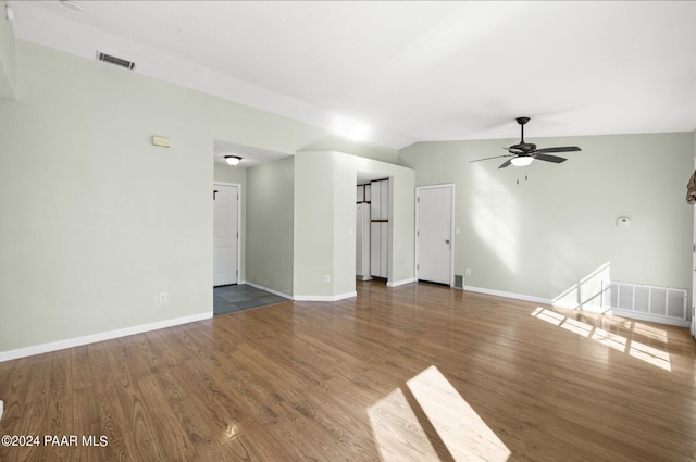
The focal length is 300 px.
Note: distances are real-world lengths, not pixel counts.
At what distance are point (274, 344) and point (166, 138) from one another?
285 cm

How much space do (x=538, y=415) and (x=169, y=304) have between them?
4033 millimetres

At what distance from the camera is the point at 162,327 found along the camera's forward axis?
3715mm

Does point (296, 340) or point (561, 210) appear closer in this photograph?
point (296, 340)

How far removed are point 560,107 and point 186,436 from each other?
202 inches

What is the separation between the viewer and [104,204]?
332 centimetres

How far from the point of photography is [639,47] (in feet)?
8.02

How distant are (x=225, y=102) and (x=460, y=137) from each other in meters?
4.30

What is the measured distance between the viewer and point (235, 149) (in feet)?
15.3

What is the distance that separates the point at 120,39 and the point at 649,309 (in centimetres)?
755

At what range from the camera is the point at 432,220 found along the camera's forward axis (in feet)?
21.6

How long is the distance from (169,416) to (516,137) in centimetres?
625

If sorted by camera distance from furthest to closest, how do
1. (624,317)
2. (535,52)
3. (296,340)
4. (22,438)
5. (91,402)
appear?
(624,317) > (296,340) > (535,52) > (91,402) > (22,438)

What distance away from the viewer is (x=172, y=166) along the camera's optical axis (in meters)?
3.79

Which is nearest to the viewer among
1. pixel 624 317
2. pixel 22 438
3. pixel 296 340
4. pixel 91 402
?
pixel 22 438

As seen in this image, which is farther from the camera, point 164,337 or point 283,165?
point 283,165

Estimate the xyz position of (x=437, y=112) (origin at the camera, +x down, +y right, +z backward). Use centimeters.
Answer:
(-181, 137, -455)

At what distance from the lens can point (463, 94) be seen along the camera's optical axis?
377 cm

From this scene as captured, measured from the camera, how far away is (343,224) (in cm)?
526

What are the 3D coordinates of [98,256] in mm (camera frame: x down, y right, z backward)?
(277, -2759, -3287)

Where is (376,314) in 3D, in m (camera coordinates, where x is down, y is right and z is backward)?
(1.26, 0.43, -4.46)

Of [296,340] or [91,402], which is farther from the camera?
[296,340]

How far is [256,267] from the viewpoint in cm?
601
